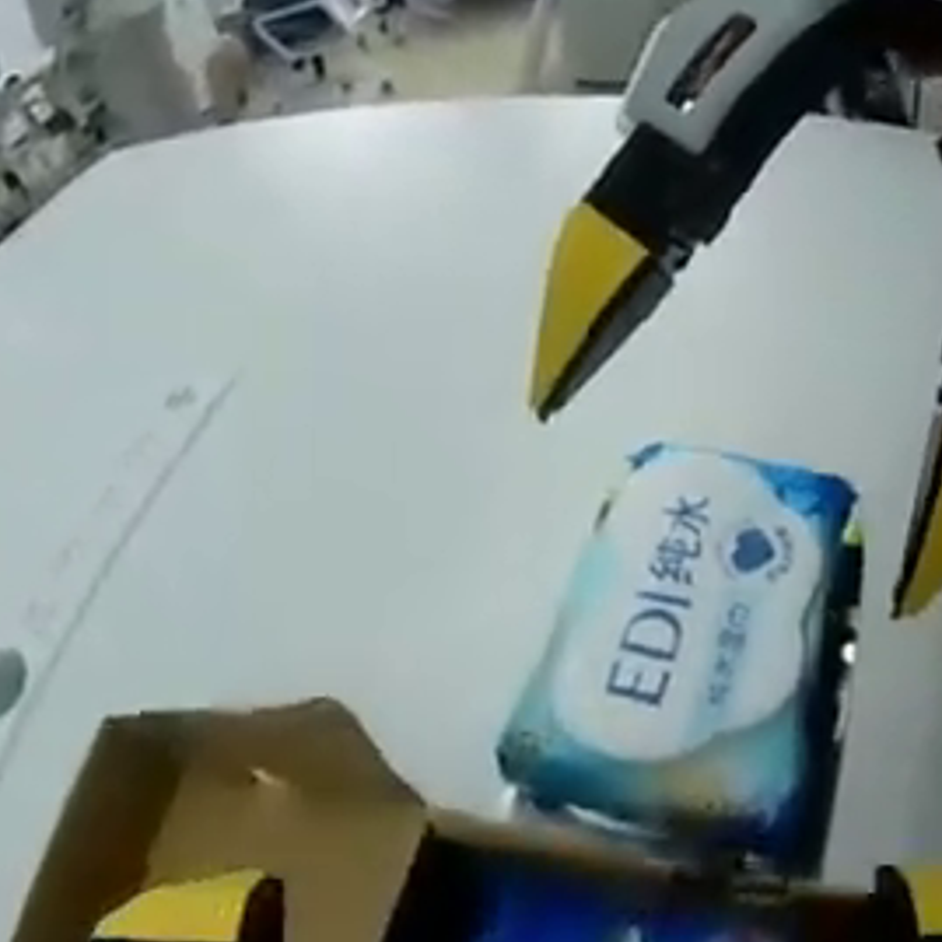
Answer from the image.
(1) If a crop mistakenly cut the part of the box @ (201, 796) out of the photo, which half was removed, right or left?
Solution: Left.
(2) If we cropped this photo down to only its left half, would the wipes pack still be in it?
Solution: No.
(3) When the box @ (201, 796) is dragged toward the photo's centre, which side of it leads, left or right?
Solution: Right.
